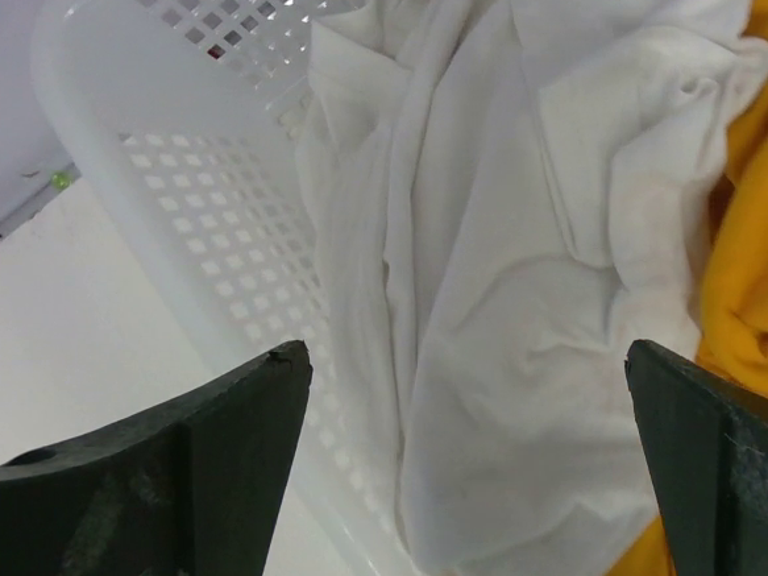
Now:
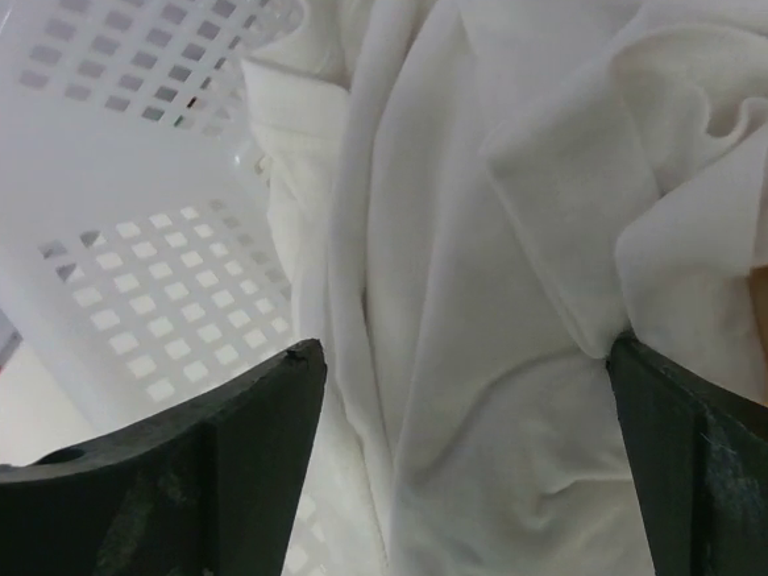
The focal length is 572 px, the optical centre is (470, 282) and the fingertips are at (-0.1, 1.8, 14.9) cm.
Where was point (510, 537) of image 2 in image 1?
[509, 377]
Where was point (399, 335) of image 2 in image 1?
[439, 230]
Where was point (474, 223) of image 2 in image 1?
[510, 153]
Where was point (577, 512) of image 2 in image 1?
[556, 365]
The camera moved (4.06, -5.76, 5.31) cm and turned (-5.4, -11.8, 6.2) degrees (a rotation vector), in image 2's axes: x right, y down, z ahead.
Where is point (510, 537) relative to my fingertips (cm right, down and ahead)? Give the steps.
In image 1: (509, 377)
Lens distortion: small
With the camera's turn undone = (509, 377) rotated by (5.4, 11.8, -6.2) degrees = (637, 313)
Parallax in y = 313 - 537 = -224 px
Pixels from centre = 313 - 282 = 31 px
Depth = (focal length * move down - pixels from centre * move ahead) / parallax = (572 * (-5.76) - 31 * 5.31) / (-224) = (-3294.72 - 164.61) / (-224) = -3459.33 / (-224) = 15.4 cm
Right of the camera = (x - centre x) * depth / focal length = (510 - 470) * 15.4 / 572 = 1.1 cm
Down from the camera = (y - centre y) * depth / focal length = (537 - 282) * 15.4 / 572 = 6.9 cm
From the fingertips = (right, down, depth) - fingertips = (1.1, 6.9, 15.4) - (-0.1, 1.8, 14.9) = (1.2, 5.1, 0.5) cm
Is that point where the fingertips would close? no
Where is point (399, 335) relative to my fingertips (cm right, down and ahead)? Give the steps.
In image 1: (439, 230)
Lens distortion: small
With the camera's turn undone = (439, 230) rotated by (5.4, 11.8, -6.2) degrees = (549, 171)
Parallax in y = 171 - 335 = -164 px
Pixels from centre = 171 - 282 = -111 px
Depth = (focal length * move down - pixels from centre * move ahead) / parallax = (572 * (-5.76) - (-111) * 5.31) / (-164) = (-3294.72 - (-589.41)) / (-164) = -2705.31 / (-164) = 16.5 cm
Right of the camera = (x - centre x) * depth / focal length = (399 - 470) * 16.5 / 572 = -2.0 cm
Down from the camera = (y - centre y) * depth / focal length = (335 - 282) * 16.5 / 572 = 1.5 cm
From the fingertips = (right, down, depth) - fingertips = (-2.0, 1.5, 16.5) - (-0.1, 1.8, 14.9) = (-1.9, -0.3, 1.6) cm
Is that point where the fingertips would close? maybe
